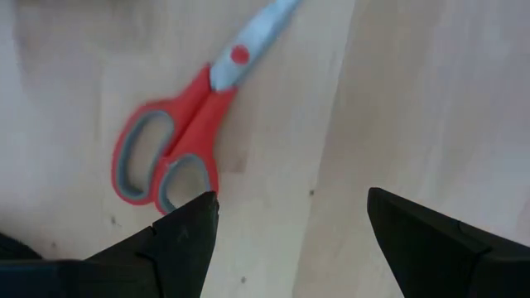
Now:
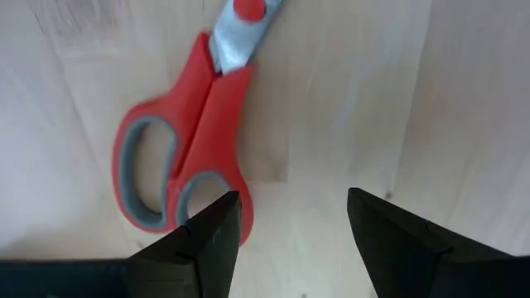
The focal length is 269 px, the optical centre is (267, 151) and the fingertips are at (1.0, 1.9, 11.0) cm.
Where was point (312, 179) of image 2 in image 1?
[263, 174]
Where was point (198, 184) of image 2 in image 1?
[182, 165]
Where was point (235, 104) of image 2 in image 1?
[219, 114]
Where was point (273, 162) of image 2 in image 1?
[238, 158]
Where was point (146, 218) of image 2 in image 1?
[130, 190]
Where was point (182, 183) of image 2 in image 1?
[171, 160]
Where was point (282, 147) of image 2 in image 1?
[245, 146]
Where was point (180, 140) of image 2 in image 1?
[178, 129]
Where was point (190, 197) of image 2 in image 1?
[173, 174]
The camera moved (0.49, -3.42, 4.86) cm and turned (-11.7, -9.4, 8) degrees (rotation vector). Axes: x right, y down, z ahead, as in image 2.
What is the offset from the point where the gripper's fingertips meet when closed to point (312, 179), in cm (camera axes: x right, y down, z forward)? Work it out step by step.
Match in image 1: (263, 174)
Lens distortion: small
Without the rotation = (263, 174) rotated by (11.7, 9.4, -8) degrees = (307, 116)
Parallax in y = 116 - 179 = -63 px
Pixels from centre = 116 - 151 = -35 px
Depth = (focal length * move down - pixels from centre * move ahead) / parallax = (269 * (-3.42) - (-35) * 4.86) / (-63) = (-919.98 - (-170.1)) / (-63) = -749.88 / (-63) = 11.9 cm
Right of the camera = (x - centre x) * depth / focal length = (312 - 267) * 11.9 / 269 = 2.0 cm
Down from the camera = (y - centre y) * depth / focal length = (179 - 151) * 11.9 / 269 = 1.2 cm
From the fingertips = (right, down, depth) - fingertips = (2.0, 1.2, 11.9) - (1.0, 1.9, 11.0) = (1.0, -0.7, 0.9) cm
Between the fingers? maybe
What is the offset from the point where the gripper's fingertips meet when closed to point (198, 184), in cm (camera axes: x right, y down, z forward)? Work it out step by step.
Match in image 1: (182, 165)
Lens distortion: small
Without the rotation = (182, 165) rotated by (11.7, 9.4, -8) degrees = (227, 119)
Parallax in y = 119 - 184 = -65 px
Pixels from centre = 119 - 151 = -32 px
Depth = (focal length * move down - pixels from centre * move ahead) / parallax = (269 * (-3.42) - (-32) * 4.86) / (-65) = (-919.98 - (-155.52)) / (-65) = -764.46 / (-65) = 11.8 cm
Right of the camera = (x - centre x) * depth / focal length = (198 - 267) * 11.8 / 269 = -3.0 cm
Down from the camera = (y - centre y) * depth / focal length = (184 - 151) * 11.8 / 269 = 1.4 cm
From the fingertips = (right, down, depth) - fingertips = (-3.0, 1.4, 11.8) - (1.0, 1.9, 11.0) = (-4.0, -0.5, 0.8) cm
Between the fingers? maybe
